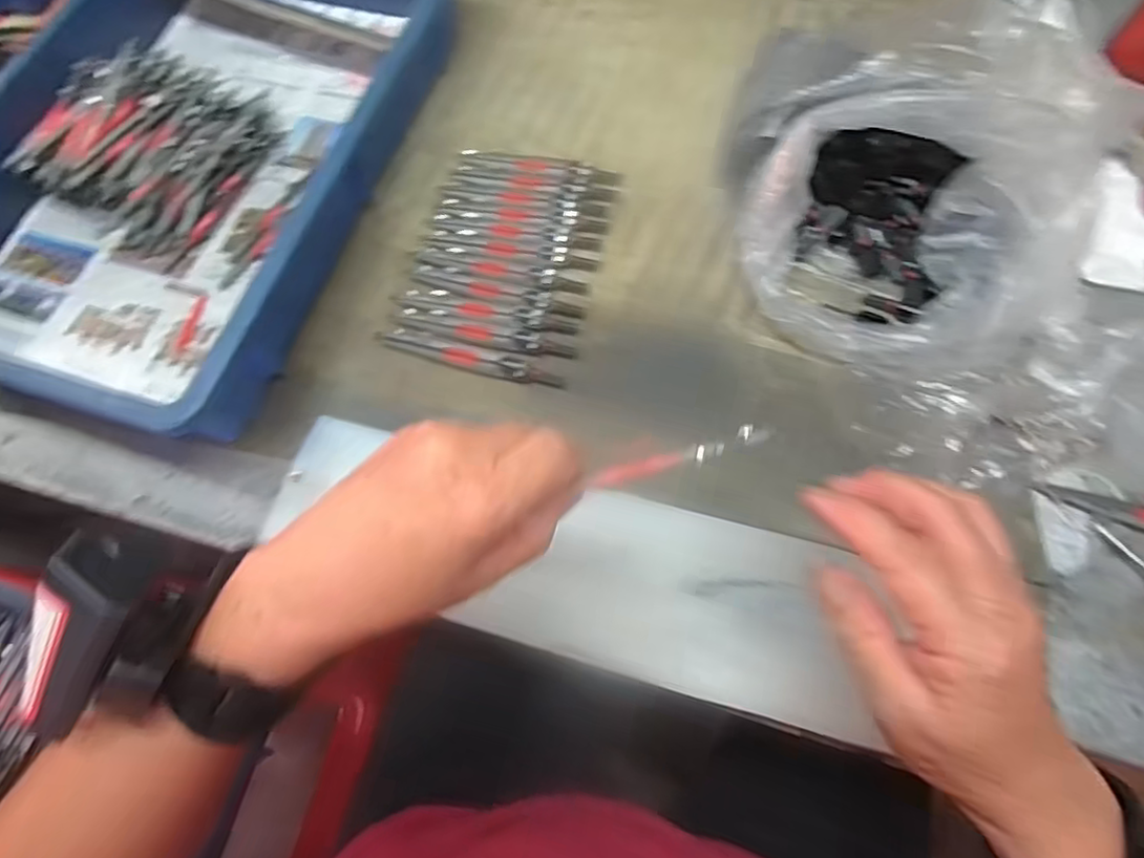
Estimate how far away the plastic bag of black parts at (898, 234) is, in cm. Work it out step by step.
Endpoints: (736, 216), (1091, 216)
True span ≈ 22.2 cm
Span in pixels = 1091 − 736 = 355 px
Focal length ≈ 670 px
Depth = focal length × true span ÷ span in pixels = 670 × 22.2 ÷ 355 = 41.9 cm
